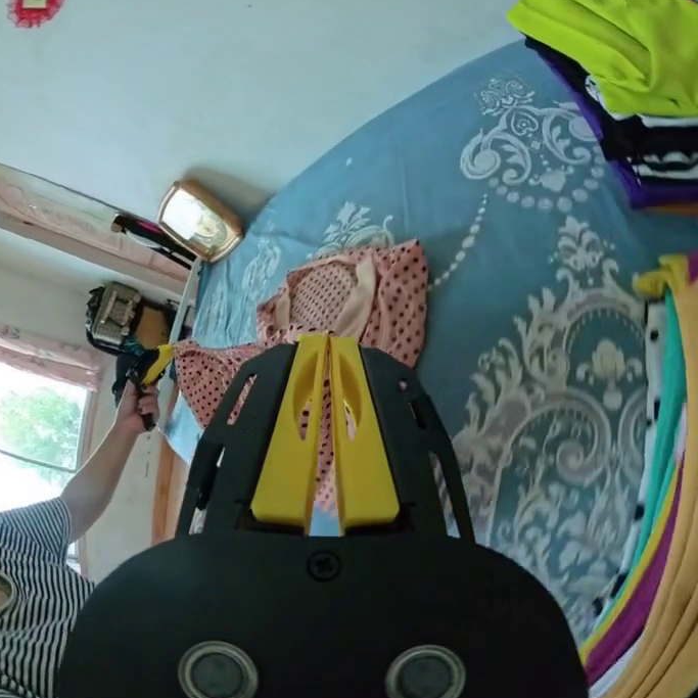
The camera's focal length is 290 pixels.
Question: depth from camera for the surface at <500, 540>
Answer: 24.9 cm

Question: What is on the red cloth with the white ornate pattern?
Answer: The patterned cloth is blue, not red; a pink spotted garment lies on it.

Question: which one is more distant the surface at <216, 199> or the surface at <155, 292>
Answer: The surface at <155, 292>

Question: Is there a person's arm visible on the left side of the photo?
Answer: Yes, a person's arm is visible on the left.

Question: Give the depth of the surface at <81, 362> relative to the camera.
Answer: 248.7 cm

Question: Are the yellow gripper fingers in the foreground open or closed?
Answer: Nearly closed

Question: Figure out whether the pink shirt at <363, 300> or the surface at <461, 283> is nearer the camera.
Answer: The surface at <461, 283>

